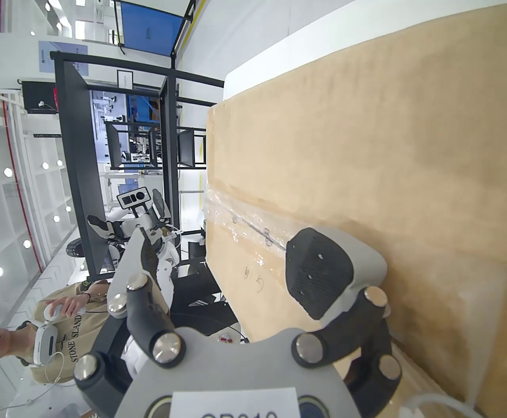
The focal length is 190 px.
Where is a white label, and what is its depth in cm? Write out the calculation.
Location: (264, 402)
Endpoints: (171, 402), (297, 402)
Apparent size = 297 - 171 = 126 px
Actual size ≈ 3.5 cm
Distance = focal length · actual size / apparent size = 190 · 3.5 / 126 = 5.3 cm
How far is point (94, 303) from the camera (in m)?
0.825
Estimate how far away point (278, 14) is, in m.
1.140
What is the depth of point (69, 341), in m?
0.730
